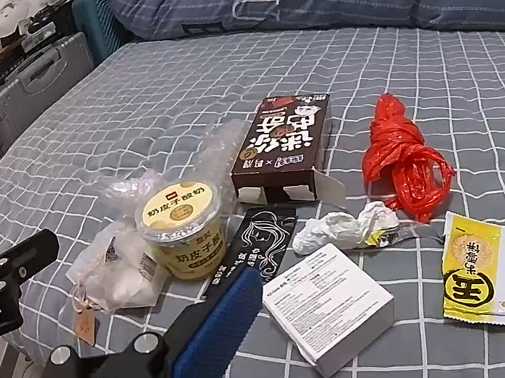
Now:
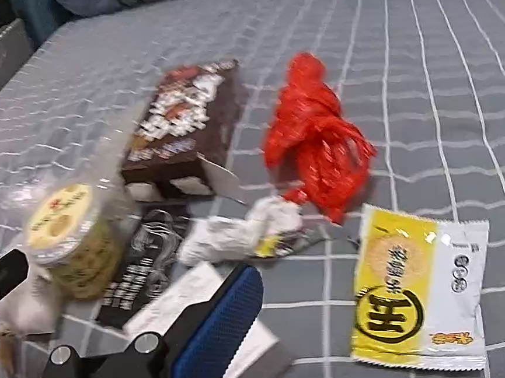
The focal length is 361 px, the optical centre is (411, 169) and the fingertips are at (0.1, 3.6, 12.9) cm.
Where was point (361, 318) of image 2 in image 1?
[448, 290]
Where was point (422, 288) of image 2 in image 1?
[491, 271]
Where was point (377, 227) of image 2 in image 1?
[457, 228]
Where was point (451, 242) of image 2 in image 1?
out of view
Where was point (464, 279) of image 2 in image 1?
out of view
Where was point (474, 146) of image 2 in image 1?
out of view
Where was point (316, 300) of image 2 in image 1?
[413, 278]
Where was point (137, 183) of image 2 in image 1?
[248, 187]
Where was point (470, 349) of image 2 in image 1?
out of view
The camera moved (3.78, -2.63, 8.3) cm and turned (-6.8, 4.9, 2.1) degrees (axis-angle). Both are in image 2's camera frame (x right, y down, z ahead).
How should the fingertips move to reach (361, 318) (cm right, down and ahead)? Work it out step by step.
Same point in image 1: (448, 290)
Lens distortion: noticeable, but triangulation still works here
With the camera's turn undone = (448, 290) rotated by (6.8, -4.9, -2.1) degrees = (420, 243)
Parallax in y = 243 - 318 = -75 px
Pixels from centre = 243 - 169 = 74 px
Depth = (focal length * move down - pixels from centre * move ahead) / parallax = (361 * (-2.63) - 74 * 8.3) / (-75) = (-949.43 - 614.2) / (-75) = -1563.63 / (-75) = 20.8 cm
Right of the camera ≈ -3.1 cm
Down from the camera ≈ 9.3 cm
From the fingertips = (right, down, depth) - fingertips = (-3.1, 9.3, 20.8) - (0.1, 3.6, 12.9) = (-3.2, 5.7, 7.9) cm
Between the fingers? no
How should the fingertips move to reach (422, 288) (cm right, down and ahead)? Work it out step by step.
Same point in image 1: (491, 271)
Lens distortion: small
With the camera's turn undone = (491, 271) rotated by (6.8, -4.9, -2.1) degrees = (460, 223)
Parallax in y = 223 - 288 = -65 px
Pixels from centre = 223 - 169 = 54 px
Depth = (focal length * move down - pixels from centre * move ahead) / parallax = (361 * (-2.63) - 54 * 8.3) / (-65) = (-949.43 - 448.2) / (-65) = -1397.63 / (-65) = 21.5 cm
Right of the camera ≈ 0.7 cm
Down from the camera ≈ 7.4 cm
From the fingertips = (right, down, depth) - fingertips = (0.7, 7.4, 21.5) - (0.1, 3.6, 12.9) = (0.6, 3.8, 8.6) cm
Between the fingers? no
